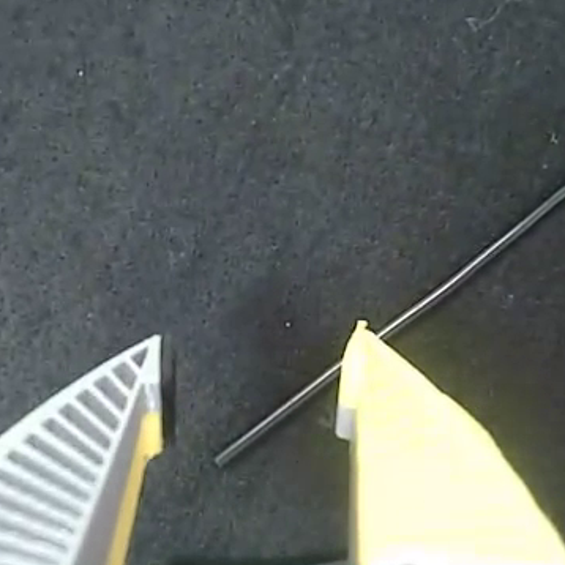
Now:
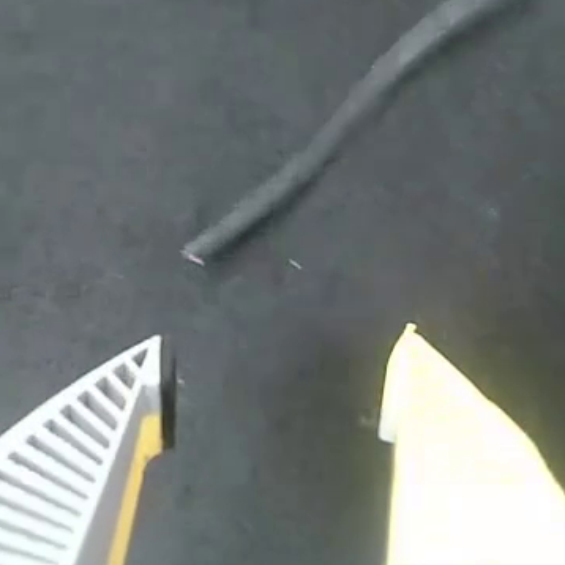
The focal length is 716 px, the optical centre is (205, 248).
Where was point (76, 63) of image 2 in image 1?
[52, 45]
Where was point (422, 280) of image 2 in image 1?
[417, 343]
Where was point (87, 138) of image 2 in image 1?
[59, 139]
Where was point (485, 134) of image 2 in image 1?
[513, 186]
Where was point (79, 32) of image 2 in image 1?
[59, 4]
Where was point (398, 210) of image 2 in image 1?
[403, 263]
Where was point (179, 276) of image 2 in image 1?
[151, 313]
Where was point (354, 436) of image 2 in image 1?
[320, 500]
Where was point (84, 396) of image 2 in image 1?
on the gripper
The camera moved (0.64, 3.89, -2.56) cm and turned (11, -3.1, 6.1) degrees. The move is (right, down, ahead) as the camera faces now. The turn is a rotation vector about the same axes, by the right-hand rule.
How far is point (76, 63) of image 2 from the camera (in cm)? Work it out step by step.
Match in image 1: (52, 45)
Lens distortion: small
Corrected for the turn = (52, 45) rotated by (-11, 3.1, -6.1) degrees = (84, 203)
Disparity in y = 203 − 63 = 140 px
Pixels from centre = 203 − 248 = -45 px
Depth = (focal length × move down − pixels from centre × move ahead) ÷ disparity = (716 × 3.89 − (-45) × (-2.56)) ÷ 140 = (2785.24 − 115.2) ÷ 140 = 2670.04 ÷ 140 = 19.1 cm
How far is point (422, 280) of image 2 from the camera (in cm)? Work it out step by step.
Match in image 1: (417, 343)
Lens distortion: small
Corrected for the turn = (417, 343) rotated by (-11, 3.1, -6.1) degrees = (487, 464)
Disparity in y = 464 − 280 = 184 px
Pixels from centre = 464 − 248 = 216 px
Depth = (focal length × move down − pixels from centre × move ahead) ÷ disparity = (716 × 3.89 − 216 × (-2.56)) ÷ 184 = (2785.24 − (-552.96)) ÷ 184 = 3338.2 ÷ 184 = 18.1 cm
